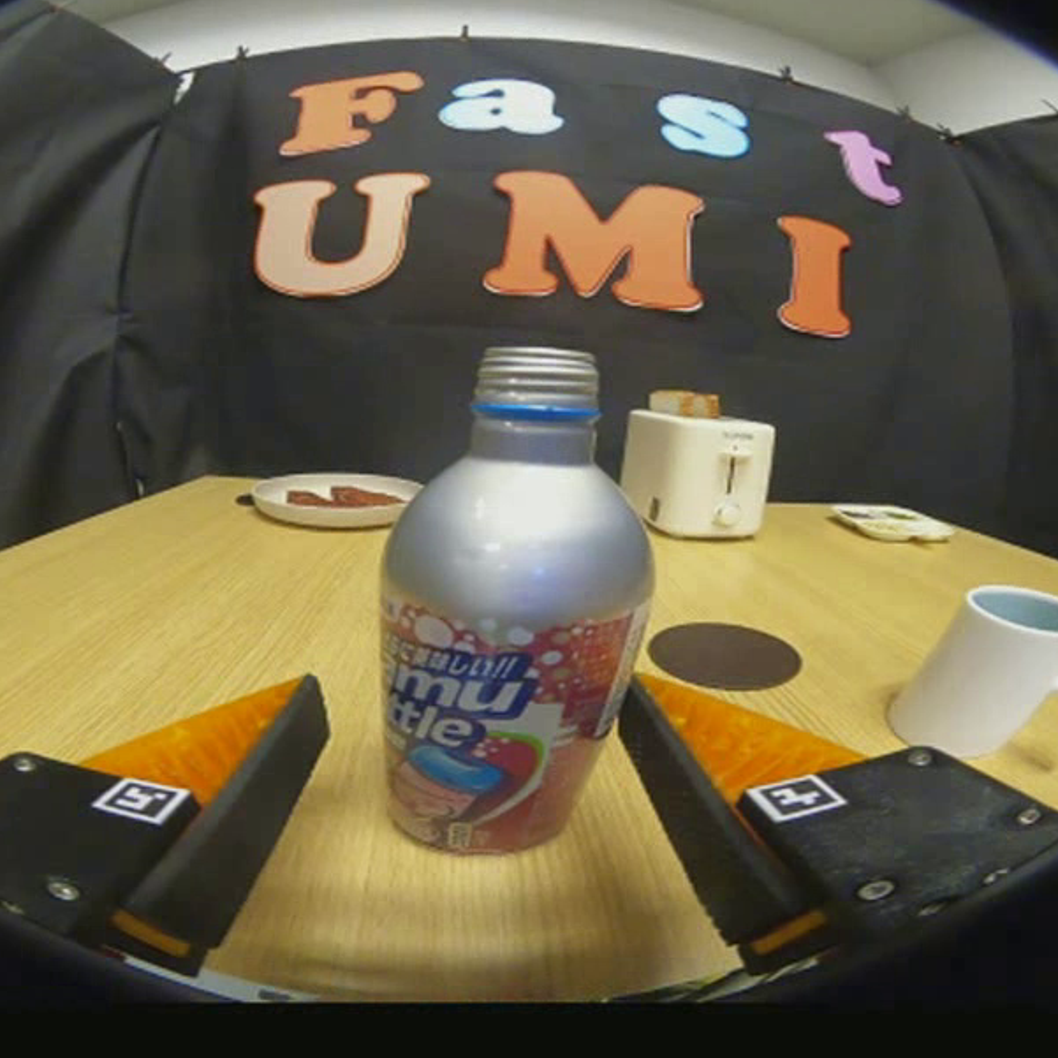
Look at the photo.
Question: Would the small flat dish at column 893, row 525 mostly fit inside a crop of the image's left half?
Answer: No.

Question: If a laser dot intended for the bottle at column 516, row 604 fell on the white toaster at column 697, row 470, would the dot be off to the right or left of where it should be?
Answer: Right.

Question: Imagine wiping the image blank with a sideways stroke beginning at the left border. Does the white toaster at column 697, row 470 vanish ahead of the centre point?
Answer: No.

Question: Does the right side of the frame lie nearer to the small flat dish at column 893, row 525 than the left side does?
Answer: Yes.

